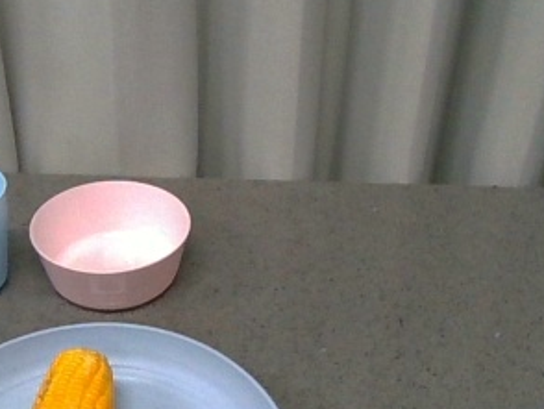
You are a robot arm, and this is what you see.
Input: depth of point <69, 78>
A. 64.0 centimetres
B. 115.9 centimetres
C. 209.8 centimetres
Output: A. 64.0 centimetres
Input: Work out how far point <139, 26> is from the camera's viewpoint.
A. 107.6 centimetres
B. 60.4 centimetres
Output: B. 60.4 centimetres
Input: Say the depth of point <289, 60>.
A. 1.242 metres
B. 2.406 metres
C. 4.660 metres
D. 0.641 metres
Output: D. 0.641 metres
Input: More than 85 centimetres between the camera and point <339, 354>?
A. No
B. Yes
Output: A. No
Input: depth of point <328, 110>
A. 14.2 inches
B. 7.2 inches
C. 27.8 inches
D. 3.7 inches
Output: C. 27.8 inches
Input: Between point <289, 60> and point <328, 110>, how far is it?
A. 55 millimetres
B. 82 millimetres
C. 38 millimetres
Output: B. 82 millimetres
